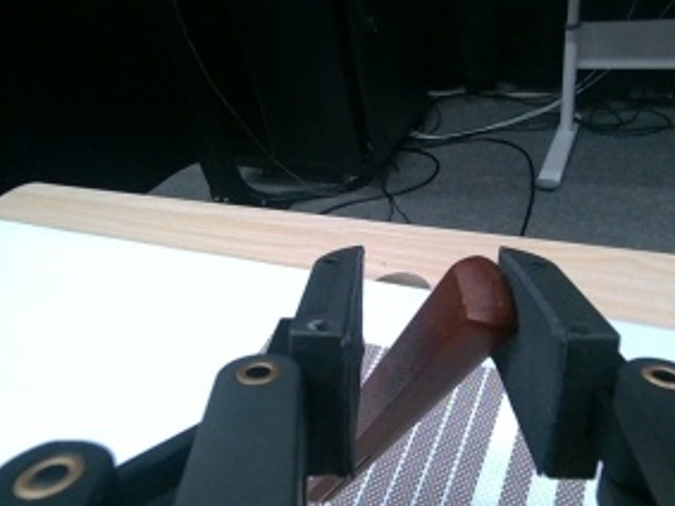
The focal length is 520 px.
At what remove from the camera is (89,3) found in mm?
1364

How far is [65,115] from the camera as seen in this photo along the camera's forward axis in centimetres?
134.9

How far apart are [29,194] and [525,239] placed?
57.3 cm

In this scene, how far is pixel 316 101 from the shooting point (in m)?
1.548

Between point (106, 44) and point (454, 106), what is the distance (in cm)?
136.4

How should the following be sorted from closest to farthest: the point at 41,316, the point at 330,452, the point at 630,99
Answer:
the point at 330,452, the point at 41,316, the point at 630,99

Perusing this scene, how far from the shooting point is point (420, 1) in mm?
1862

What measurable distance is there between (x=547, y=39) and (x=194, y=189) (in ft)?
4.827

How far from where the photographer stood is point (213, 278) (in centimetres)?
40.0

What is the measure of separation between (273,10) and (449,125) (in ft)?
3.008

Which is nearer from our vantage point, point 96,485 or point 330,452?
point 96,485

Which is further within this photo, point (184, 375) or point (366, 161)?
point (366, 161)

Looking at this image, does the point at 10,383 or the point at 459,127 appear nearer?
the point at 10,383

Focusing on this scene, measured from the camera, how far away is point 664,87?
188.9cm

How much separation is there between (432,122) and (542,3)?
1.989 ft

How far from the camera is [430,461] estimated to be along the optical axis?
0.805 ft

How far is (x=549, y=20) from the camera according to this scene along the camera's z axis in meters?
1.941

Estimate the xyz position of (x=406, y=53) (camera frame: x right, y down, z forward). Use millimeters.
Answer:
(245, -699, 1797)

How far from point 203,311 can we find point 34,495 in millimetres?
326

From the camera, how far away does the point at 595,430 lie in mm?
70

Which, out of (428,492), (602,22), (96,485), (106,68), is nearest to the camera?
(96,485)

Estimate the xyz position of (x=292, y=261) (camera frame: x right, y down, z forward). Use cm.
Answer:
(-3.5, 0.7, 42.4)

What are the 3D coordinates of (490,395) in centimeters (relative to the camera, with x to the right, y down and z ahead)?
(8.0, 7.4, 26.6)
